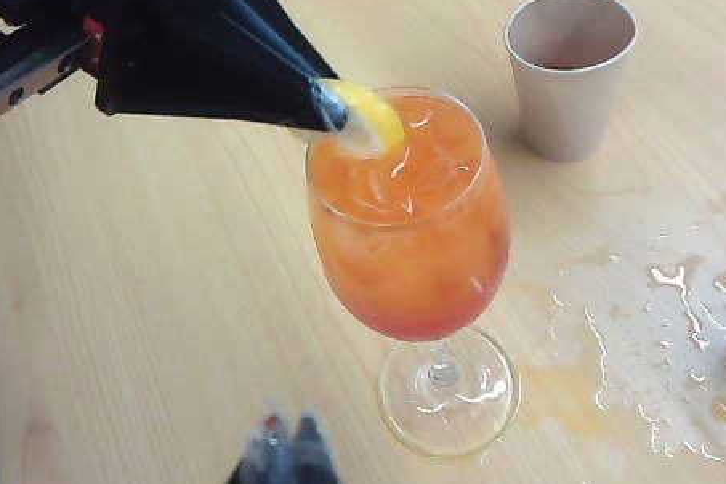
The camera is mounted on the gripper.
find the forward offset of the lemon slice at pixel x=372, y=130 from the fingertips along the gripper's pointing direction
16.0 cm along the approach axis.
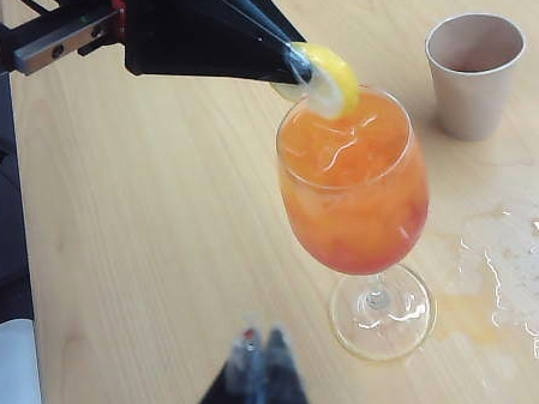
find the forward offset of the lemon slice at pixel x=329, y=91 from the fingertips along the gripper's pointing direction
15.9 cm along the approach axis.
